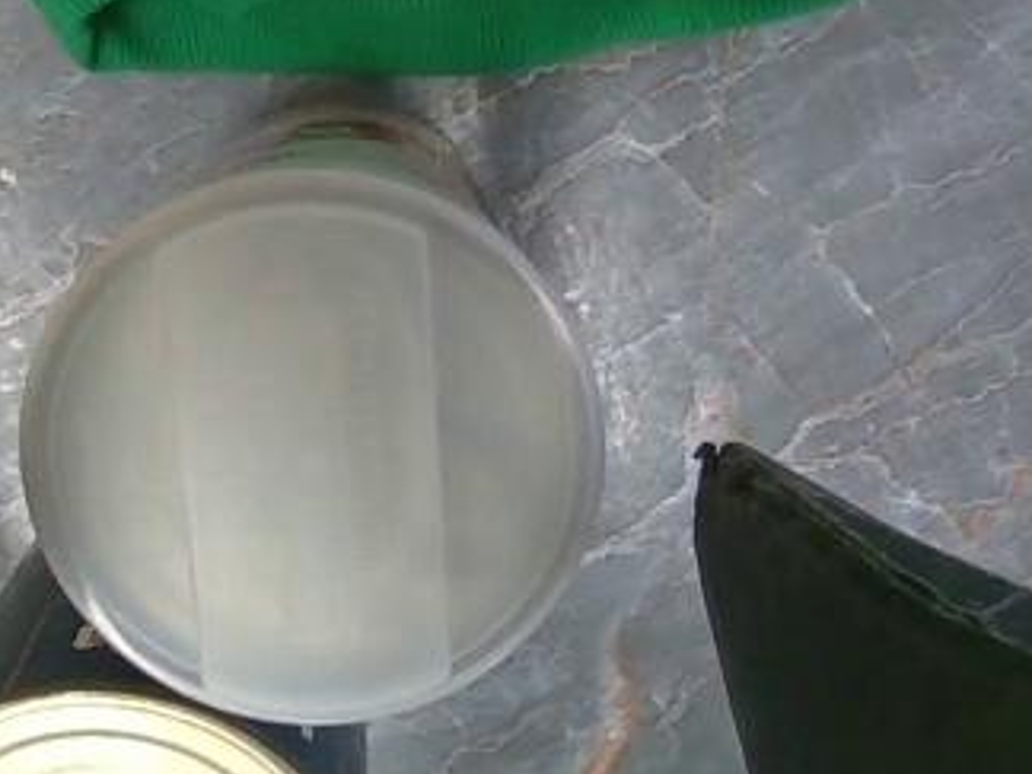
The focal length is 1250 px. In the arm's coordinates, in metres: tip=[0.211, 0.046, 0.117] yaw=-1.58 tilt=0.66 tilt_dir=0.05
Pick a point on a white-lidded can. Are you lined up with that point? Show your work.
White-lidded can: at (310, 447)
Spot straight below the gripper: (334, 488)
Gap right in the picture ≈ -0.002 m
Gap up in the picture ≈ 0.009 m
Picture right, in the arm's axes = (cos(yaw), sin(yaw)) = (cos(-1.58), sin(-1.58)) = (-0.009, -1.000)
Picture up, in the arm's axes = (-sin(yaw), cos(yaw)) = (1.000, -0.009)
Move = gap right × picture right + gap up × picture up = -0.002 × (-0.009, -1.000) + 0.009 × (1.000, -0.009) = (0.009, 0.002) m
New position = tip + move = (0.211, 0.046) + (0.009, 0.002) = (0.220, 0.048) m
Distance to move = √(0.009² + 0.002²) = 0.009 m
Lined up (within 0.02 m)? 0.009 < 0.02, so yes
